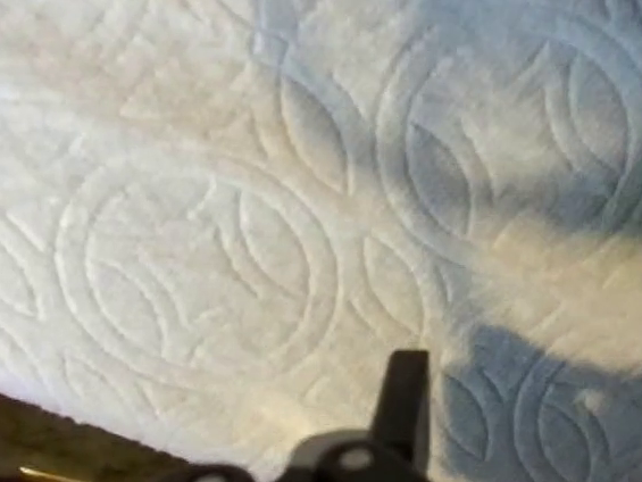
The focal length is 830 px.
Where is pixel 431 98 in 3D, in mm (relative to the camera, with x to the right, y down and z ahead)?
(23, -30, 176)

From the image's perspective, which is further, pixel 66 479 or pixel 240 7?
pixel 66 479

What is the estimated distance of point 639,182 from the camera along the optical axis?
173mm

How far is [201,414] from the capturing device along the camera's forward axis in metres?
0.21

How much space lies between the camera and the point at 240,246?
0.629ft

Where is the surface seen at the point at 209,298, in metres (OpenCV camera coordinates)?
(-0.025, 0.013, 0.197)

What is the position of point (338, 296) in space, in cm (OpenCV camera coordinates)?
(0.4, 1.3, 19.3)

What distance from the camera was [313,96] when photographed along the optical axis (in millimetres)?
179

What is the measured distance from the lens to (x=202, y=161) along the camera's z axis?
0.19 metres

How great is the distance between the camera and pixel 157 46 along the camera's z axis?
0.18 m

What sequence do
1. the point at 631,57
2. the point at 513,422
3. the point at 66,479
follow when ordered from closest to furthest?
1. the point at 631,57
2. the point at 513,422
3. the point at 66,479

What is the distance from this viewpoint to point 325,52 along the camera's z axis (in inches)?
6.94

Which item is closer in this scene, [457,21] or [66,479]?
[457,21]

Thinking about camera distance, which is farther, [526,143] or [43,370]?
[43,370]

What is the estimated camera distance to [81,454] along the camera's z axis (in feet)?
0.75

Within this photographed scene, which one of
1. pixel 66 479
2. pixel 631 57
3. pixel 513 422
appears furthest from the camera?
pixel 66 479

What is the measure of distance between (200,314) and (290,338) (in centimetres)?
2.1

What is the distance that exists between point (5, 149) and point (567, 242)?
0.12m

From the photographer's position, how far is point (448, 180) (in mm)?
180

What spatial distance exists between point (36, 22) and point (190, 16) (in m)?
0.03

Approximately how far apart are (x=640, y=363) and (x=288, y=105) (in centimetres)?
9.9

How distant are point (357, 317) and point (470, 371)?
3.0cm
